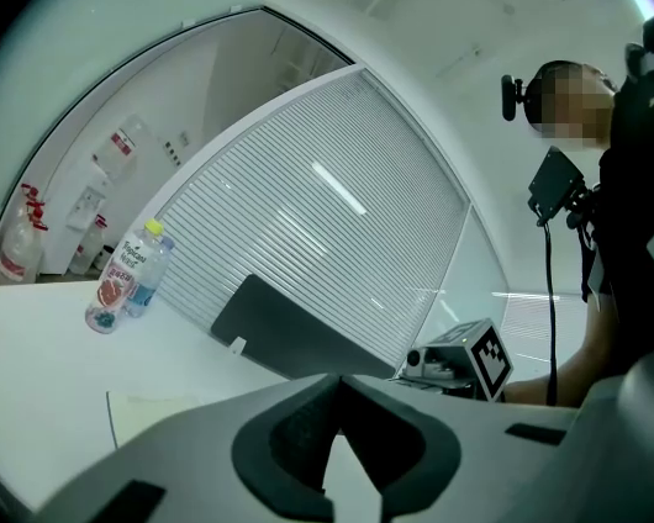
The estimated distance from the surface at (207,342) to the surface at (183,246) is 0.325 meters.
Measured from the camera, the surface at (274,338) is 0.583 meters away.
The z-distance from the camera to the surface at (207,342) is 0.479 meters.
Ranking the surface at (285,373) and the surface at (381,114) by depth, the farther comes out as the surface at (381,114).
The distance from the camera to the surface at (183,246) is 0.546 meters.
